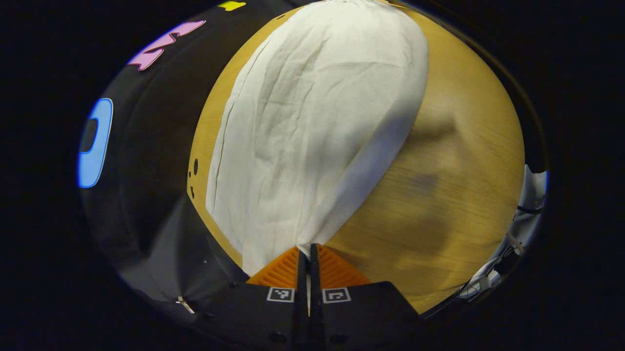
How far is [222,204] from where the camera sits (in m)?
0.245

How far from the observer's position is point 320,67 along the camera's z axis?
130 mm

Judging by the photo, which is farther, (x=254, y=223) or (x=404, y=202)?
(x=254, y=223)

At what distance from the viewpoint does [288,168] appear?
6.01 inches

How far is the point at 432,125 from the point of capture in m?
0.082

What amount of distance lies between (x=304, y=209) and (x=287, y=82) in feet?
0.541

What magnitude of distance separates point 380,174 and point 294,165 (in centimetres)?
7.9

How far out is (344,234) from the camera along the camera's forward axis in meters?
0.124

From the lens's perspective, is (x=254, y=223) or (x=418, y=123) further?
(x=254, y=223)

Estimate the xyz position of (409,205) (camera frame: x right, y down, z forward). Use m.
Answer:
(0.071, 0.022, 0.096)

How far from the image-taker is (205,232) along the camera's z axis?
37.5 centimetres

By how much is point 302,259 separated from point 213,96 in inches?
19.33

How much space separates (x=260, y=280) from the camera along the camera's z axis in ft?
0.259

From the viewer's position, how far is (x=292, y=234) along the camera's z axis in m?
0.151

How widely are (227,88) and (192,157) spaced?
0.909ft

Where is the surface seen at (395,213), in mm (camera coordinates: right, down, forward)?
(62, 30, 101)

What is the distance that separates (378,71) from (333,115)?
0.213ft

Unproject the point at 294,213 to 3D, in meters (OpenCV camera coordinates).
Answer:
(-0.017, 0.040, 0.150)

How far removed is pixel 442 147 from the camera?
80mm

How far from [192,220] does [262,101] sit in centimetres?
45.7
